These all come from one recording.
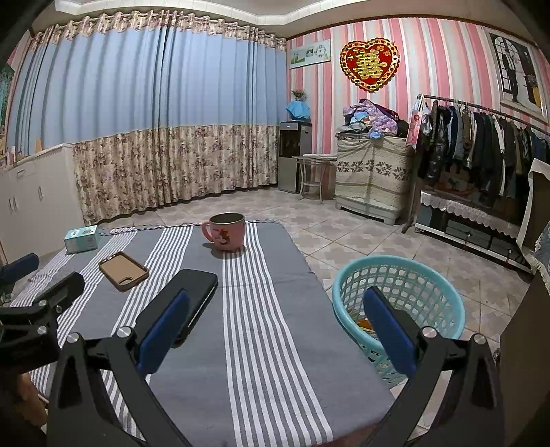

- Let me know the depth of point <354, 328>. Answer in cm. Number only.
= 23.3
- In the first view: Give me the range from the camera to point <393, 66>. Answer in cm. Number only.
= 164.6
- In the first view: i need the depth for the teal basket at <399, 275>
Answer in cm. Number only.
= 38.7
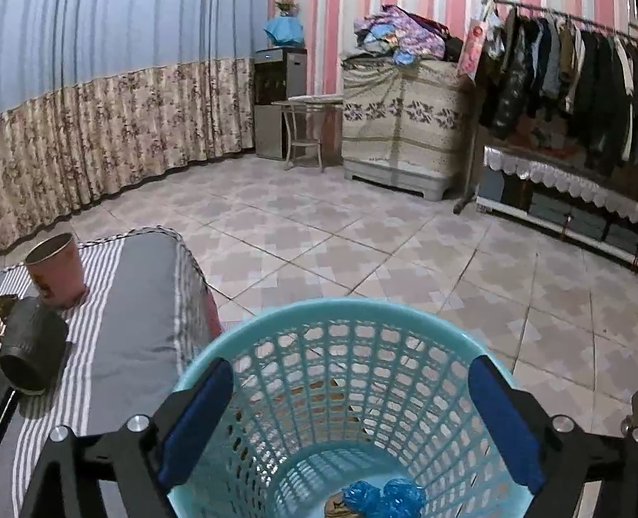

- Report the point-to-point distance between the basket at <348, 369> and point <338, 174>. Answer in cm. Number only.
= 211.1
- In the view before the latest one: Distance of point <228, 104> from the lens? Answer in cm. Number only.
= 240.1
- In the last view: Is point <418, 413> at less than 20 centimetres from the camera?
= no
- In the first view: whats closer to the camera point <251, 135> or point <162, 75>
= point <162, 75>
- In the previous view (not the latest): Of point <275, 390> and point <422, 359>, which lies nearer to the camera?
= point <422, 359>
